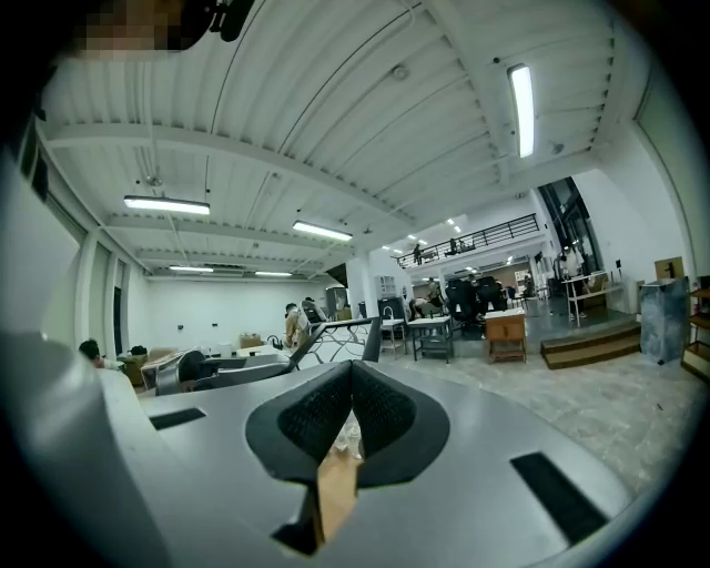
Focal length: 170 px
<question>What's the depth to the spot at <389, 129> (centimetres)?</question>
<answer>Its depth is about 136.5 centimetres.</answer>
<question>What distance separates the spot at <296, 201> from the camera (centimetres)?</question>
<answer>Roughly 239.6 centimetres from the viewpoint.</answer>
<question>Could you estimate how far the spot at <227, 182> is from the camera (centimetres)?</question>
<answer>169.0 centimetres or so.</answer>
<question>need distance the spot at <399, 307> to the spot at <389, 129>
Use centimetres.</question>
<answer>I'd say 343.6 centimetres.</answer>
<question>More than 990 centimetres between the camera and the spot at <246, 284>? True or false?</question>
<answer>false</answer>
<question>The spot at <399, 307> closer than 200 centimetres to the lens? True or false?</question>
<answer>false</answer>
